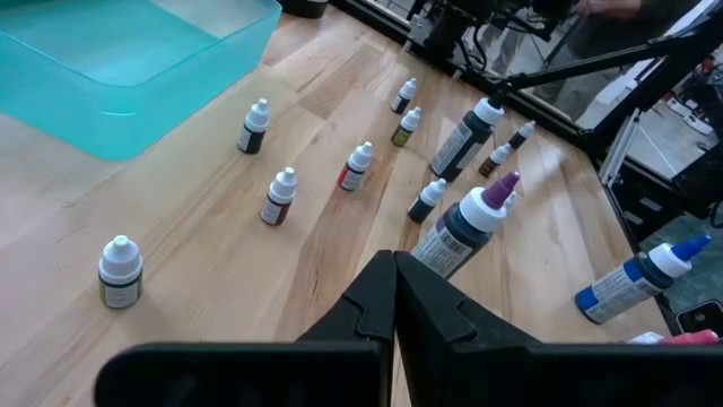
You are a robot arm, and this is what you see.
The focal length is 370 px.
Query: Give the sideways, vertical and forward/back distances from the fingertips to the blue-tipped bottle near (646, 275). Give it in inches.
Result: right by 9.2 inches / down by 4.2 inches / forward by 7.0 inches
